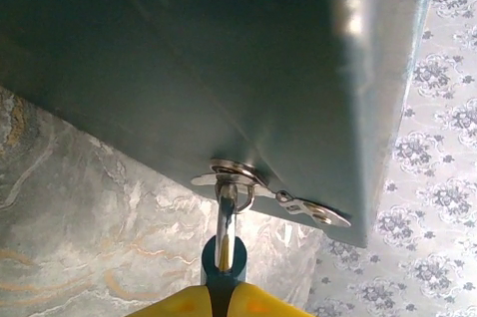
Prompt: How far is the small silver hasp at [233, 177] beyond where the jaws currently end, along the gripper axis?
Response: Around 0.4 inches

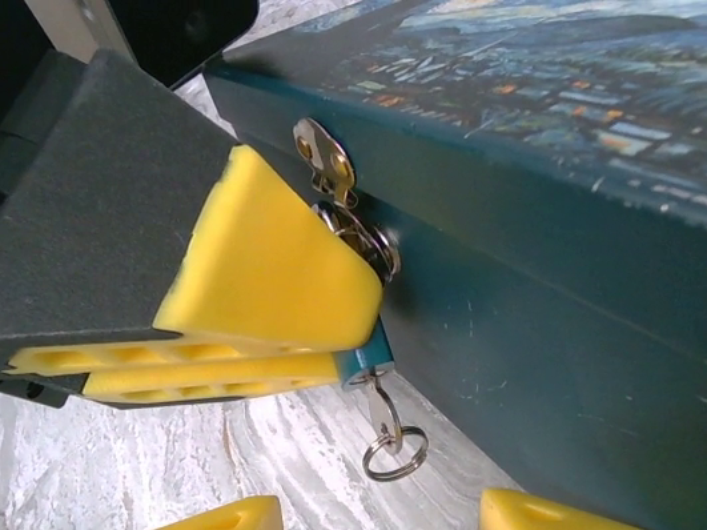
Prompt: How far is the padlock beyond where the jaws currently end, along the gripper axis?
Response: Around 0.8 inches

